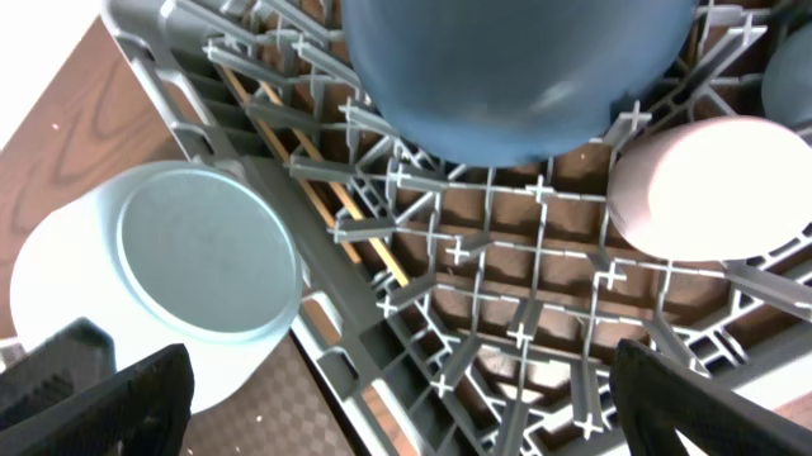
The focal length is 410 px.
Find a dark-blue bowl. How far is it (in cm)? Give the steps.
Position in the image: (500, 80)
Edge pixels: (363, 83), (650, 83)
Size in the image = 650 - 363 = 287 px
Physical size: about 15.0 cm
Distance = focal length * physical size / size in the image = 410 * 15.0 / 287 = 21.4 cm
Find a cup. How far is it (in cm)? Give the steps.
Position in the image: (708, 191)
Edge pixels: (709, 119), (709, 260)
Size in the image = 260 - 119 = 141 px
Physical size: about 5.7 cm
Distance = focal length * physical size / size in the image = 410 * 5.7 / 141 = 16.6 cm
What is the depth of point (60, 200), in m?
0.50
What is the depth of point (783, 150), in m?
0.15
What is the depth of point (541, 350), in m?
0.29
